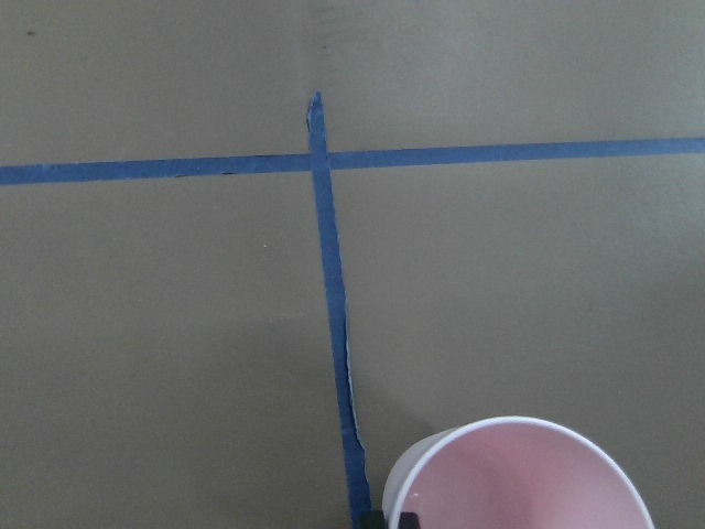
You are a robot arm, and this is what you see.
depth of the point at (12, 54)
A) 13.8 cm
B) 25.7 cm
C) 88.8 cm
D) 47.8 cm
B

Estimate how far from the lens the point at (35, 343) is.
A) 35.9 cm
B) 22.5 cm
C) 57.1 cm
B

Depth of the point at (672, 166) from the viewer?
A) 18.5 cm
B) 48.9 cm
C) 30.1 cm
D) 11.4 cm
C

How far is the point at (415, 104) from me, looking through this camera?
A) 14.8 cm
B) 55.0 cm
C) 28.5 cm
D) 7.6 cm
C

